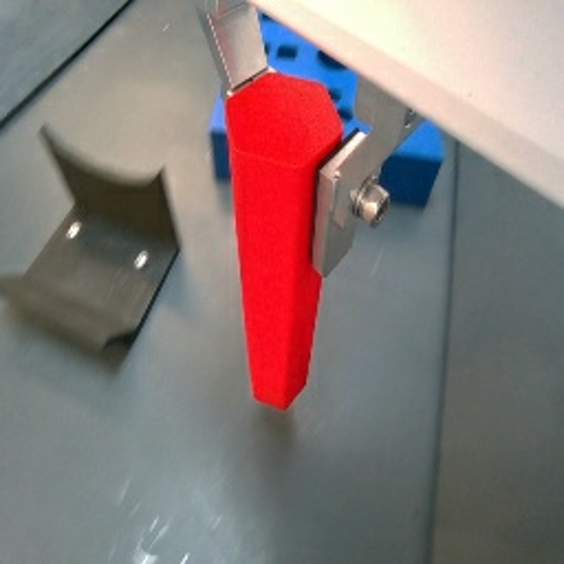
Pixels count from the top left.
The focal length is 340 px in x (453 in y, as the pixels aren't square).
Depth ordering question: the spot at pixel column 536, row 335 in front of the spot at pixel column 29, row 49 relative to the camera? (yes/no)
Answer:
Yes.
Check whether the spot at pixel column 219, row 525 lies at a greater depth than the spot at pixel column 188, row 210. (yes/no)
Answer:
No.
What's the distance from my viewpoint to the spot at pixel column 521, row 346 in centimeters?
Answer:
Estimated at 23.9 centimetres.
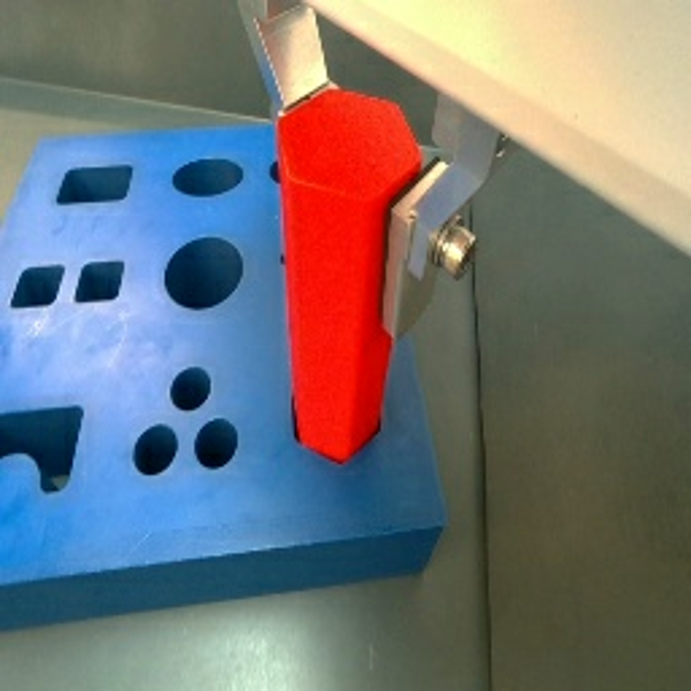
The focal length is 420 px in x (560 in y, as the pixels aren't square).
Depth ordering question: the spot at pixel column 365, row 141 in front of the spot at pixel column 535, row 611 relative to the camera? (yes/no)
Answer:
Yes.
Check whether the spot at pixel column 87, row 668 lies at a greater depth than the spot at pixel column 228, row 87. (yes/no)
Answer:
No.
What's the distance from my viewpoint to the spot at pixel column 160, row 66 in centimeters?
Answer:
Estimated at 39.2 centimetres.
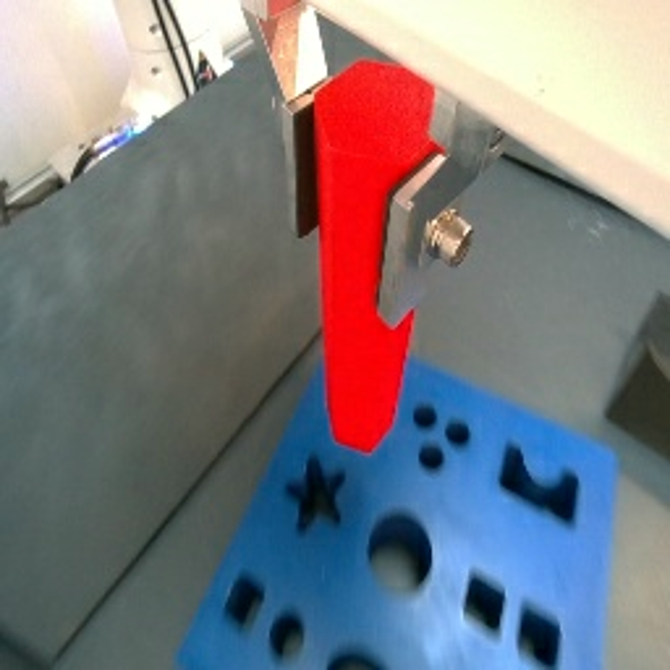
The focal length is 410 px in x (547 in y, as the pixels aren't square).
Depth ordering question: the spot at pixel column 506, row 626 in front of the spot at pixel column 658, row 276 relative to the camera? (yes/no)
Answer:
Yes.
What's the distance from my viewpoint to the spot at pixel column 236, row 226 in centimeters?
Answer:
Estimated at 38.3 centimetres.
